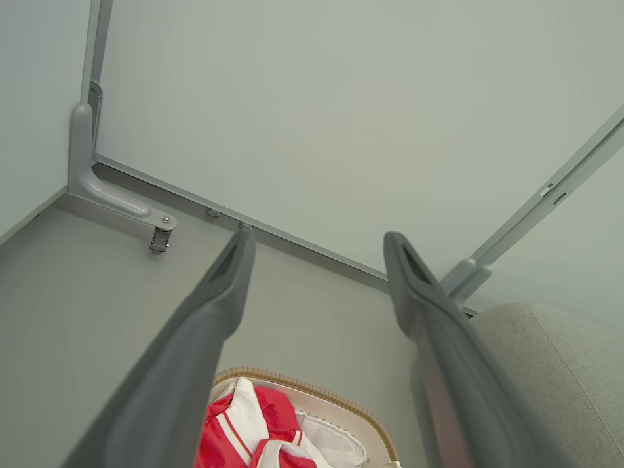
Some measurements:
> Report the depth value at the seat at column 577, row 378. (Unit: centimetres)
about 48.7cm
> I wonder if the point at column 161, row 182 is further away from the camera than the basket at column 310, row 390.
yes
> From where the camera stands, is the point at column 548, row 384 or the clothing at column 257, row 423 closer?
the clothing at column 257, row 423
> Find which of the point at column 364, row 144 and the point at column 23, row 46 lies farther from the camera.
the point at column 364, row 144
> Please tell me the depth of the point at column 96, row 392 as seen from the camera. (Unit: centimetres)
about 46.5cm
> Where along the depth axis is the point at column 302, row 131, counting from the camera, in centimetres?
about 66.5cm
